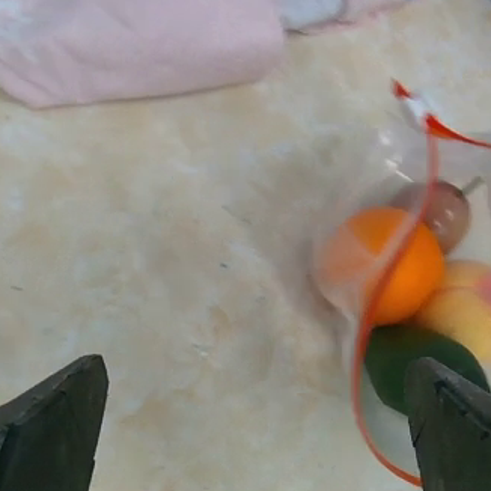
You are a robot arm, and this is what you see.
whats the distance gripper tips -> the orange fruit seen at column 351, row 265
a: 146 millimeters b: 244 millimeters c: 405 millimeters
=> b
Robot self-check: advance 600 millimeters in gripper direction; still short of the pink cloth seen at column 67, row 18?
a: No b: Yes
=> a
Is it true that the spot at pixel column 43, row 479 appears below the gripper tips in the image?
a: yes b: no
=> a
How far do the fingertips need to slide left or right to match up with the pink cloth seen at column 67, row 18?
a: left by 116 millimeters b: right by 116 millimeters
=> a
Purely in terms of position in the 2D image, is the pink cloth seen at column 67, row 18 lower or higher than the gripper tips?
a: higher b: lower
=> a
